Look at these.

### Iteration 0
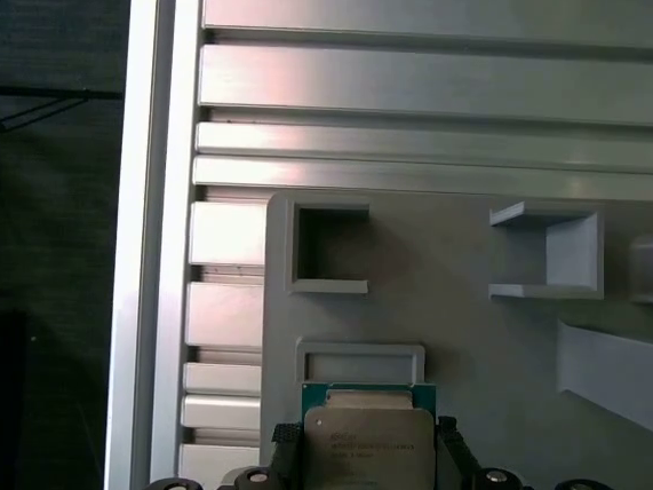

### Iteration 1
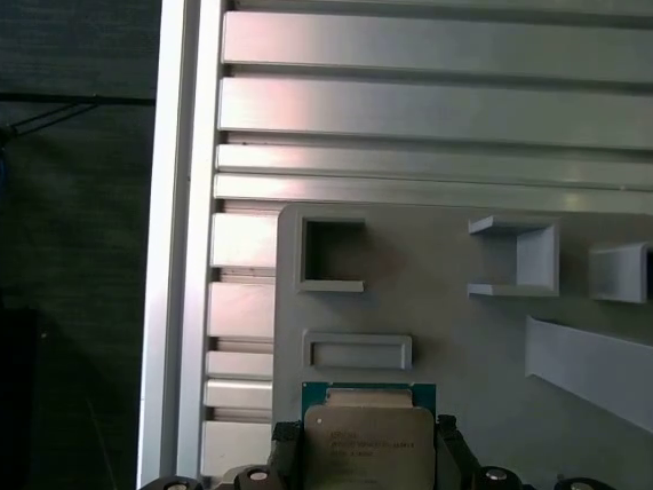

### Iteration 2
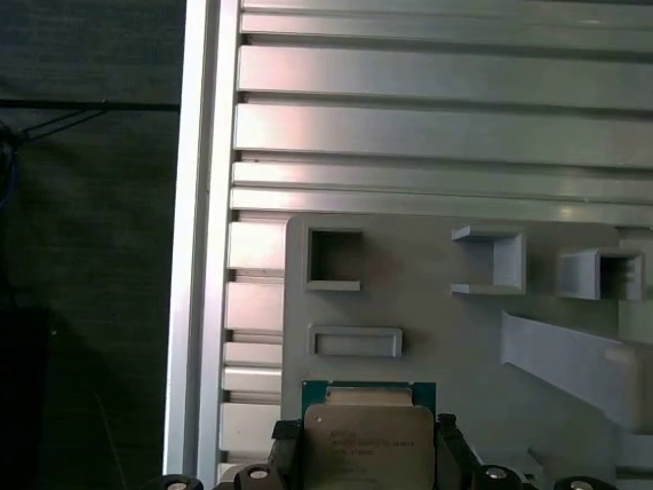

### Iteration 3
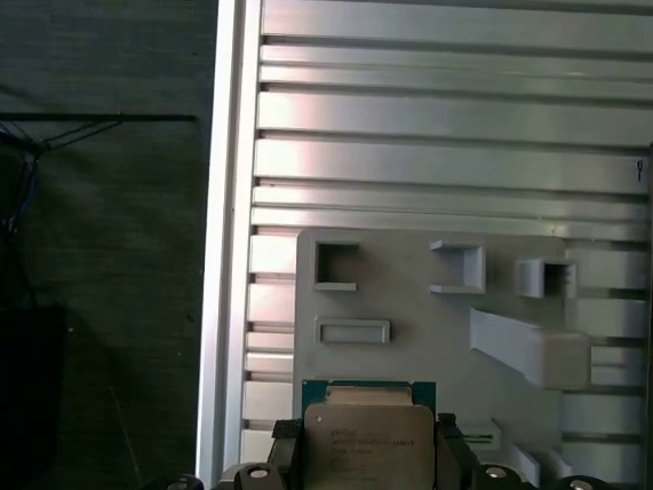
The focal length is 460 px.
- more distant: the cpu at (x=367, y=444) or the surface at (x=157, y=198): The surface at (x=157, y=198).
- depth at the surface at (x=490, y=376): 0.357 metres.
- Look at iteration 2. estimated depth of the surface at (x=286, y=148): 0.307 metres.
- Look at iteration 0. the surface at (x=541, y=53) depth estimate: 0.231 metres.
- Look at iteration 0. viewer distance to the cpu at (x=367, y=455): 0.143 metres.
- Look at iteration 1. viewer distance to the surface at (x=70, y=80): 1.159 metres.
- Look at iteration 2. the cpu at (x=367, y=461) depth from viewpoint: 0.144 metres.
